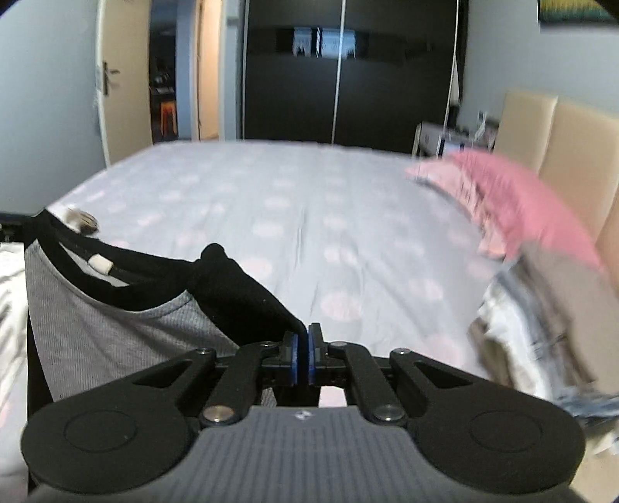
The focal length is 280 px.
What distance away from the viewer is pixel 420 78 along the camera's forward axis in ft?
5.96

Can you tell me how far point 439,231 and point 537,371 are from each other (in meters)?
0.53

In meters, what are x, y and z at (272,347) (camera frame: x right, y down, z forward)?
(-0.012, 0.031, 0.101)

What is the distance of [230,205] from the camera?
0.75 meters

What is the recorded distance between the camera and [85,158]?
1511 millimetres

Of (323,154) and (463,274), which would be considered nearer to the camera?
(463,274)

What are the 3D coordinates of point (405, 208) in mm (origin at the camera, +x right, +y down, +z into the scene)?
(295, -155, 815)

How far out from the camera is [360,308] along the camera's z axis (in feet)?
1.52

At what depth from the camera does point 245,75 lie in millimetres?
1947

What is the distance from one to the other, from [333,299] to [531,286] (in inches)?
12.33

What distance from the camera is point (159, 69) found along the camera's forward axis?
281.0 centimetres

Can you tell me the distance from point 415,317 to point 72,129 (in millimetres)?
2154

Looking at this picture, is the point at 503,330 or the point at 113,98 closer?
the point at 503,330

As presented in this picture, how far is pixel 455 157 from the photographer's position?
0.96m

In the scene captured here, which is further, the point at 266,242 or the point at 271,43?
the point at 271,43

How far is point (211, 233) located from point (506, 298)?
0.58m

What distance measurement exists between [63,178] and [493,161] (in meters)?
2.31

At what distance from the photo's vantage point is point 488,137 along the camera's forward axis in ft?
4.50

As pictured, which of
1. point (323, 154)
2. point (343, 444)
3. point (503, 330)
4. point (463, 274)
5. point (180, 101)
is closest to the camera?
point (343, 444)

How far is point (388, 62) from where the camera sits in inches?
70.39

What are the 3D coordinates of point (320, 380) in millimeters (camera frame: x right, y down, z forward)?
(5, 41, 93)

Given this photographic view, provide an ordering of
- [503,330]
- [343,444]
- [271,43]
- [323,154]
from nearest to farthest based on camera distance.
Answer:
[343,444] < [503,330] < [323,154] < [271,43]
